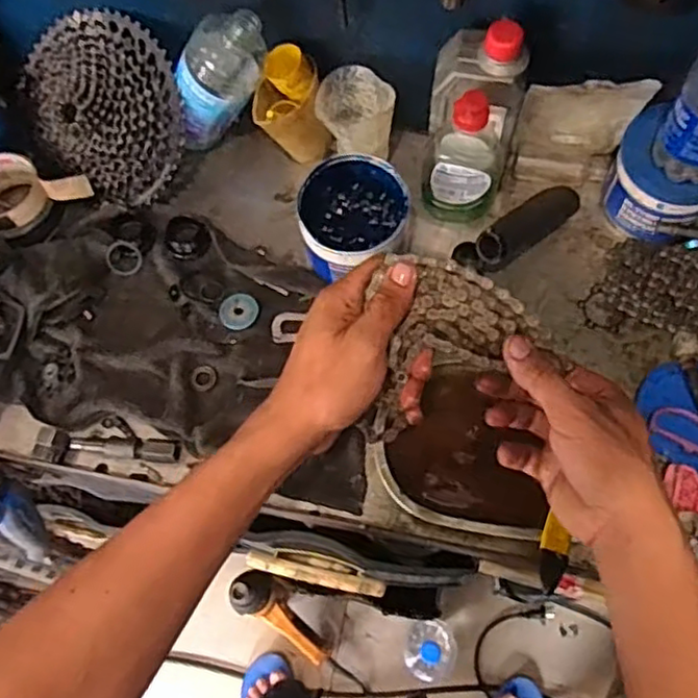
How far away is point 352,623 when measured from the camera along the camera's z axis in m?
1.36

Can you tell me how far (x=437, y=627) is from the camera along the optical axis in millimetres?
1296

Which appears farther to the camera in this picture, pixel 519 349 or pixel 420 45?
pixel 420 45

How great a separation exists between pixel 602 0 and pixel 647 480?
392 mm

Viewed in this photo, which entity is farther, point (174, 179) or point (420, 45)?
point (174, 179)

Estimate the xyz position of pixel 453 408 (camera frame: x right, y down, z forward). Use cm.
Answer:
(9.5, 5.4, 62.0)

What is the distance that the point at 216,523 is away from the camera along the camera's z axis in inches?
15.71

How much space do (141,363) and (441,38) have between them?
15.88 inches

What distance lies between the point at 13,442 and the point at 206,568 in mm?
340

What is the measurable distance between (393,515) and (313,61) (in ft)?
1.41

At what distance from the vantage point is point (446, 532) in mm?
582

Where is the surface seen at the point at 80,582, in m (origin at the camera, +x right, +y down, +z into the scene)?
(-0.144, 0.126, 0.381)

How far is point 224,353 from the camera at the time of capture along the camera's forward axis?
65.5 centimetres

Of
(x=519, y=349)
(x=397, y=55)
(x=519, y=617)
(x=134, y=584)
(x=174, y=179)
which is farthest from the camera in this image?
(x=519, y=617)

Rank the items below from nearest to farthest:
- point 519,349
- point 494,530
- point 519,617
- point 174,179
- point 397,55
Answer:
1. point 519,349
2. point 494,530
3. point 397,55
4. point 174,179
5. point 519,617

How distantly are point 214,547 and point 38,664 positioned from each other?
0.333 feet

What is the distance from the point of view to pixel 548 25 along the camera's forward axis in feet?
1.94

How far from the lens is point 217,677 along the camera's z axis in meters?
1.32

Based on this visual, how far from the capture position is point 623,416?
0.42m

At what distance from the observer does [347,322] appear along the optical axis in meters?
0.42

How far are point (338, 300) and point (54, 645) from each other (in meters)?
0.24

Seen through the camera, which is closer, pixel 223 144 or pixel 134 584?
pixel 134 584

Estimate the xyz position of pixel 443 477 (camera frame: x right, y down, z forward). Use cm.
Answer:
(8.5, 11.5, 61.8)
